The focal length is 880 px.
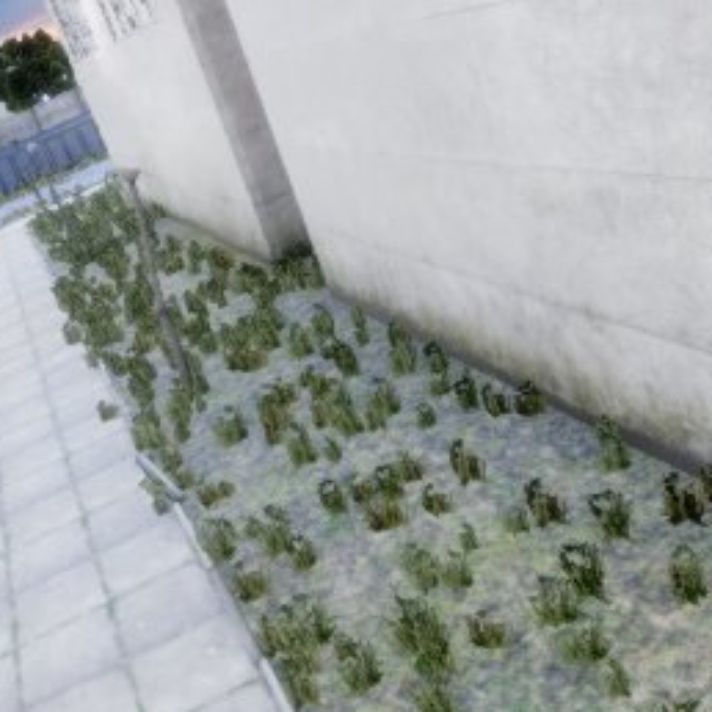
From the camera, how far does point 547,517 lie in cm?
775

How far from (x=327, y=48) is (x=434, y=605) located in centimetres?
631

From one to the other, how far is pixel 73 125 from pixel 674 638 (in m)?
45.4

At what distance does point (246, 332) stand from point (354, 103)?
14.5 feet

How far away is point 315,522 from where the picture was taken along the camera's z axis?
8.70m

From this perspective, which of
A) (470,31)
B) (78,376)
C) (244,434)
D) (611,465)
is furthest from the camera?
(78,376)

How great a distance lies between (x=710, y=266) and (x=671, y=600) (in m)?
2.30

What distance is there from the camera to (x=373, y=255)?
38.9 ft

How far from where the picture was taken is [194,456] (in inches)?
423

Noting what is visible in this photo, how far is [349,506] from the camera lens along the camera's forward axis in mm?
8799

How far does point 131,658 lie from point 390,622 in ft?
8.17

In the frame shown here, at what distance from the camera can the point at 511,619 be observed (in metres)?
6.87

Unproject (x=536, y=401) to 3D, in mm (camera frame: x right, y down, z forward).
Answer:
(1687, 447, 9282)

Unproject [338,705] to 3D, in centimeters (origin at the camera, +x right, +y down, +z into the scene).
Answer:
(-18, 253, 651)

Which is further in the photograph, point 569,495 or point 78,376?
point 78,376

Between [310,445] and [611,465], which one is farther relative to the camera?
[310,445]

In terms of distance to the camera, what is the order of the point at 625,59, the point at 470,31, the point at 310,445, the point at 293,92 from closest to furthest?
the point at 625,59 → the point at 470,31 → the point at 310,445 → the point at 293,92

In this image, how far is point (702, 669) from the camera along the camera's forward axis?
607 centimetres

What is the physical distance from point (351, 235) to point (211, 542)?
528 cm

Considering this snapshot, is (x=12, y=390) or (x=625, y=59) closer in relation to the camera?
(x=625, y=59)

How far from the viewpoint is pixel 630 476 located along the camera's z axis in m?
8.05

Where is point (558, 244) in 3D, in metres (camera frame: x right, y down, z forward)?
(1.62, -0.95, 7.94)

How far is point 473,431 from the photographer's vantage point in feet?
30.9
